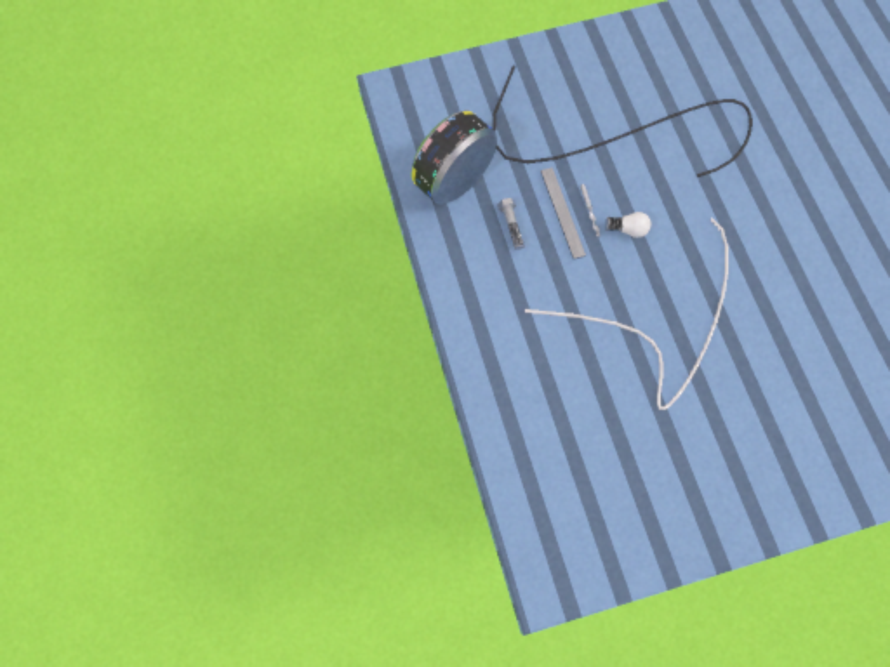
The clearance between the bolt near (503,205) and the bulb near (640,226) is 8 cm.
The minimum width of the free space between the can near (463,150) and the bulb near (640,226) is 12 cm.
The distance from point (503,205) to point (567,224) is 6 cm.
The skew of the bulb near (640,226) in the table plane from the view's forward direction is 86°.
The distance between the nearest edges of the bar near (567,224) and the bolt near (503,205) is 4 cm.
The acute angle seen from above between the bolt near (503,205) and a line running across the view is 76°.
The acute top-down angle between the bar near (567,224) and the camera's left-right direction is 74°.
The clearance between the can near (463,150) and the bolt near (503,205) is 3 cm.
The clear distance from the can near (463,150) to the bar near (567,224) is 5 cm.
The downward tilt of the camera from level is 71°.
